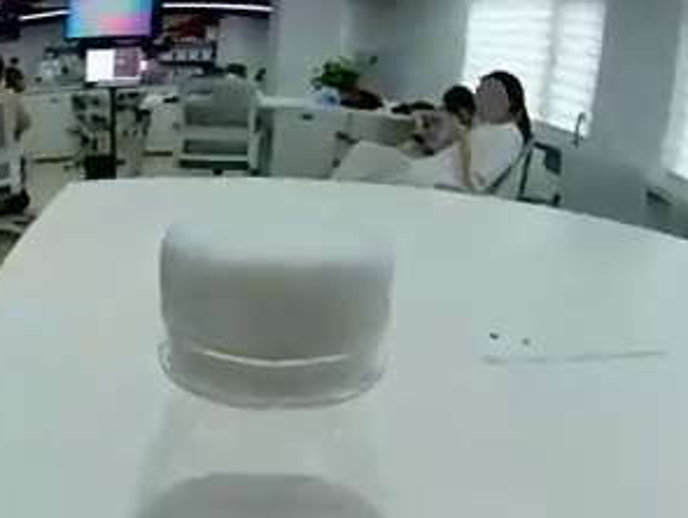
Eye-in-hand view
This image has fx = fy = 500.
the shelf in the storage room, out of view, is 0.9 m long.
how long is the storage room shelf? the storage room shelf is 0.9 m long.
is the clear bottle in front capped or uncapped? it's capped
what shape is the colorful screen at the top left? roughly a rectangle
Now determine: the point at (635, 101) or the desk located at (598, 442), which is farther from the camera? The point at (635, 101)
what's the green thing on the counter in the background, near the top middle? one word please plant
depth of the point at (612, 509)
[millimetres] 252 millimetres
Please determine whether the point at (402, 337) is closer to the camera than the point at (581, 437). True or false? False
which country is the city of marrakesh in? it's in morocco
